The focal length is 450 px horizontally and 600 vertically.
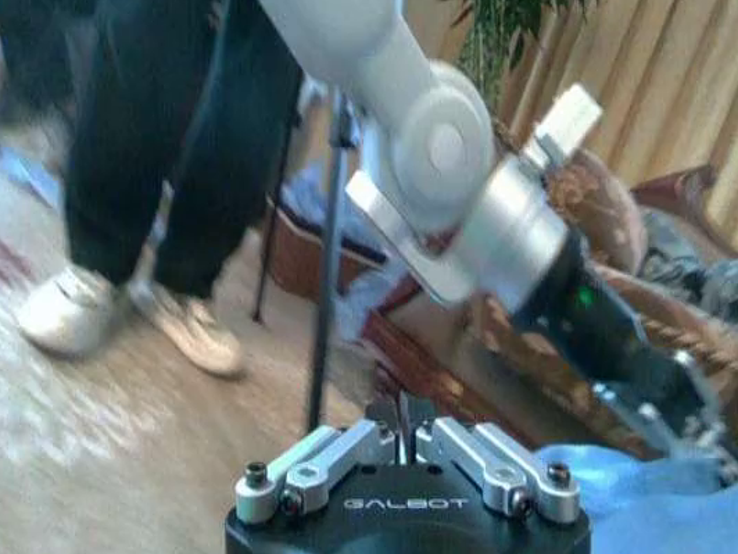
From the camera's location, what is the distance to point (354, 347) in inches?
58.20

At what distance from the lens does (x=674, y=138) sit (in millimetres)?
2204

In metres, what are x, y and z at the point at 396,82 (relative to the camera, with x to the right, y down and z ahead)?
(0.019, -0.103, 0.318)

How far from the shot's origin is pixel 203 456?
0.706 meters

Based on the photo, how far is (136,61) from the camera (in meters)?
0.705

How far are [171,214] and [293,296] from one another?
75.0cm

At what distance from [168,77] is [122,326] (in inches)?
15.33

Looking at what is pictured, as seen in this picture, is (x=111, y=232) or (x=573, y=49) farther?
(x=573, y=49)

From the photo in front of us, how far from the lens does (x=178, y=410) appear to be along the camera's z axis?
2.508ft

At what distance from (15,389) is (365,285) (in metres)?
1.151

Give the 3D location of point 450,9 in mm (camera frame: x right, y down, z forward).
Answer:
(497, -1233, 2746)

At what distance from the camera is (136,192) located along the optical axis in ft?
2.530

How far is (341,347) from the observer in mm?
1432

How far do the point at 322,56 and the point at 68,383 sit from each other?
0.614m

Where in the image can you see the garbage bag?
[669, 528]

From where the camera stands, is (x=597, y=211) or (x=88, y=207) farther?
(x=597, y=211)

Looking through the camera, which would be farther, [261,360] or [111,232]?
[261,360]

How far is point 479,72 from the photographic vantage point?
2.176 meters
